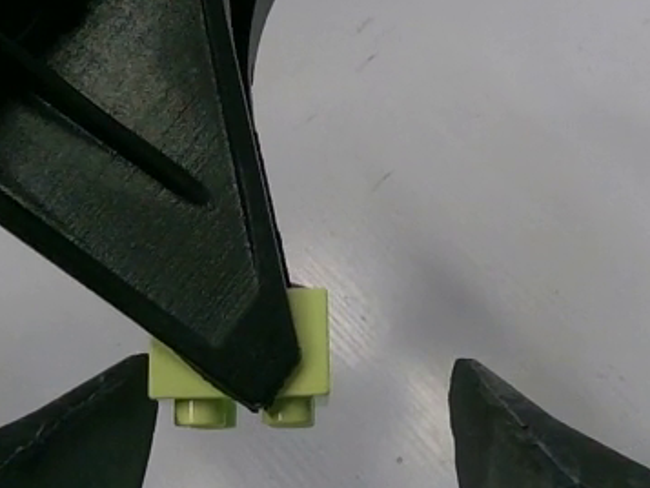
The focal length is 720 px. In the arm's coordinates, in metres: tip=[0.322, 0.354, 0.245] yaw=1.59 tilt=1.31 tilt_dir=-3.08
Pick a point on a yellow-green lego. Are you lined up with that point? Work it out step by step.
Yellow-green lego: at (199, 406)
Spot straight below the gripper: (300, 375)
Gap right in the image ≈ -0.012 m
Gap up in the image ≈ -0.013 m
Image right, in the arm's axes = (cos(yaw), sin(yaw)) = (cos(1.59), sin(1.59)) = (-0.019, 1.000)
Image up, in the arm's axes = (-sin(yaw), cos(yaw)) = (-1.000, -0.019)
Move = gap right × image right + gap up × image up = -0.012 × (-0.019, 1.000) + (-0.013) × (-1.000, -0.019) = (0.013, -0.012) m
Goal = tip + move = (0.322, 0.354) + (0.013, -0.012) = (0.335, 0.342) m
Length of the move = √(0.013² + (-0.012)²) = 0.018 m
Lined up (within 0.02 m)? 0.018 < 0.02, so yes
